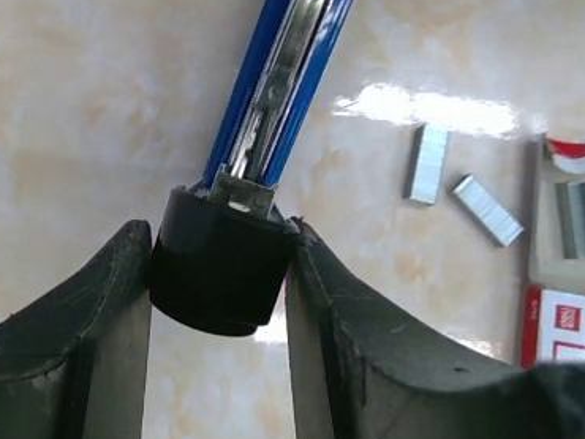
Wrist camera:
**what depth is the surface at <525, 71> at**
30.5 cm.

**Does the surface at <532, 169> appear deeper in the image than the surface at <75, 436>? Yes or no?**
Yes.

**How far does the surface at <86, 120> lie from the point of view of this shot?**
27.0 cm.

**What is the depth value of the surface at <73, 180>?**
26.7 cm.

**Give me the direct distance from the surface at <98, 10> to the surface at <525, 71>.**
20.5 cm.

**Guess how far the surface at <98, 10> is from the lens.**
27.4 cm.

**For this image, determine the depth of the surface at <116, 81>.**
27.3 cm.

